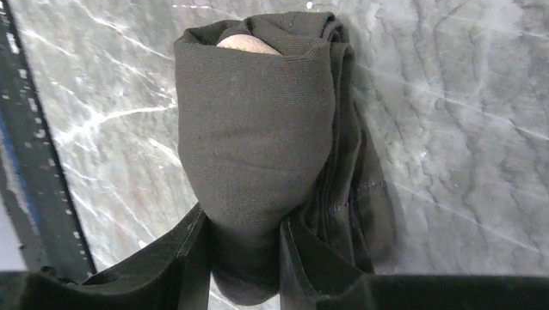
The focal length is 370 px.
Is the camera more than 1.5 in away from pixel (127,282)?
Yes.

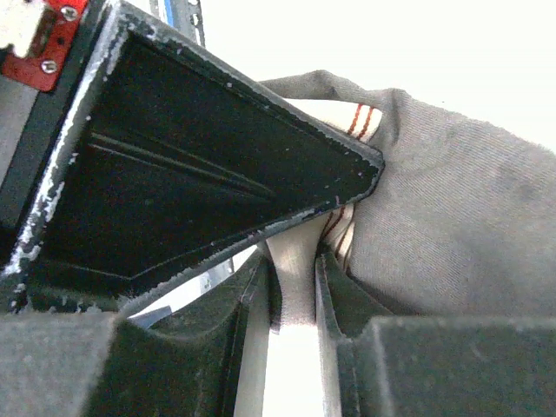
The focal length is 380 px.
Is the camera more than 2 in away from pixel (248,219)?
Yes.

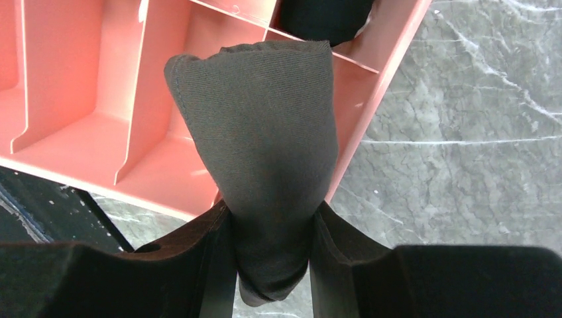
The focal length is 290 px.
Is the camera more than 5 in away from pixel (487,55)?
Yes.

